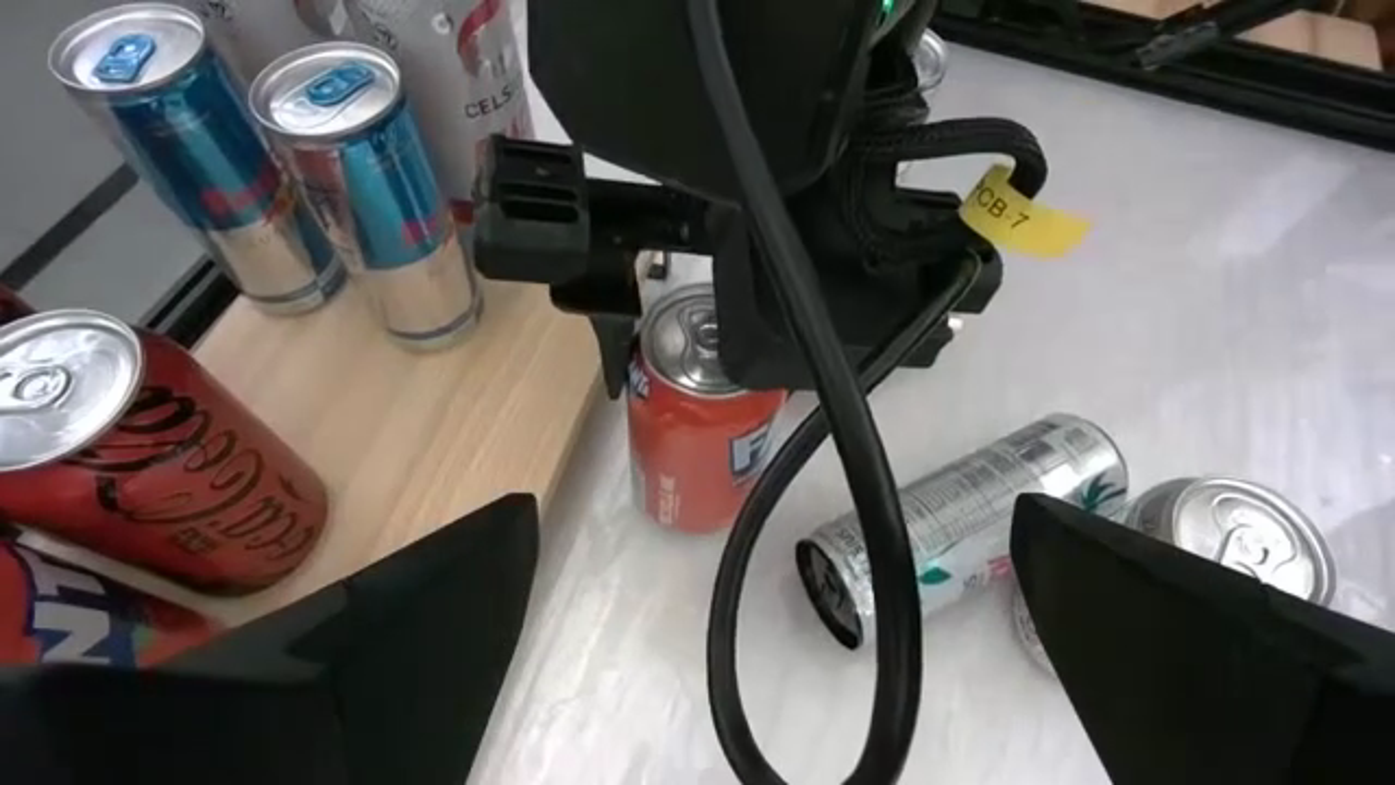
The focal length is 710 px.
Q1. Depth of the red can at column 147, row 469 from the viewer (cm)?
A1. The red can at column 147, row 469 sits about 20.6 centimetres away.

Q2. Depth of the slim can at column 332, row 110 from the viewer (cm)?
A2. The slim can at column 332, row 110 sits about 24.8 centimetres away.

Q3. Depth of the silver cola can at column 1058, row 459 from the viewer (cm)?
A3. The silver cola can at column 1058, row 459 sits about 32.8 centimetres away.

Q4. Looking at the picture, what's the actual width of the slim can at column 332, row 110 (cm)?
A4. About 4.9 centimetres across.

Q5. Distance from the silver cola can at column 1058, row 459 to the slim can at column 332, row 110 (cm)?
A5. Approximately 33.5 centimetres.

